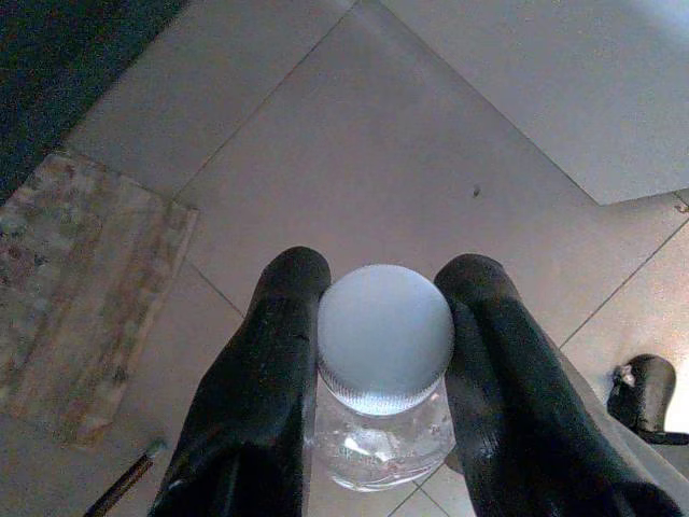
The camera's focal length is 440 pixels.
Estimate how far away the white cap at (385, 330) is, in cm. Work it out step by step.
Real size ≈ 2.9 cm
Edge pixels: (385, 265), (385, 414)
Size in pixels = 414 - 265 = 149 px
Distance = focal length × real size / size in pixels = 440 × 2.9 / 149 = 8.6 cm
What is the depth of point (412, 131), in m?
0.68
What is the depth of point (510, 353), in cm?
6.6
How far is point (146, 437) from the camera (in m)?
0.71
